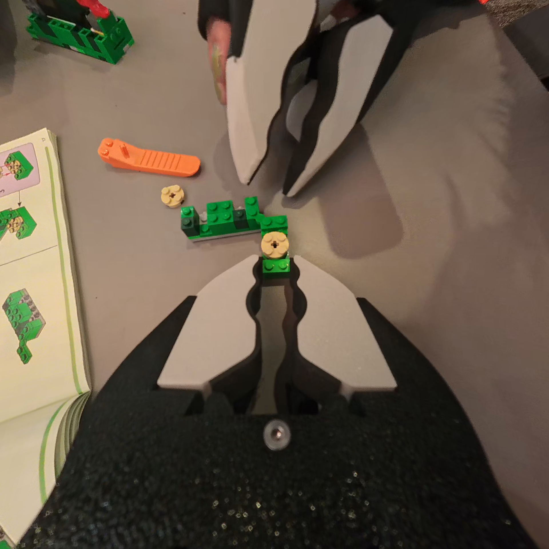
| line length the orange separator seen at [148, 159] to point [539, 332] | 27.0cm |
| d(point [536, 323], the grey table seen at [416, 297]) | 6.6cm |
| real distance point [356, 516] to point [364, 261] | 12.5cm |
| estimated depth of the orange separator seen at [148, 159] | 16.7cm |
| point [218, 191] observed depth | 16.4cm |
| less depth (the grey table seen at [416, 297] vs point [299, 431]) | point [299, 431] |
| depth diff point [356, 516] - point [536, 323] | -9.2cm |
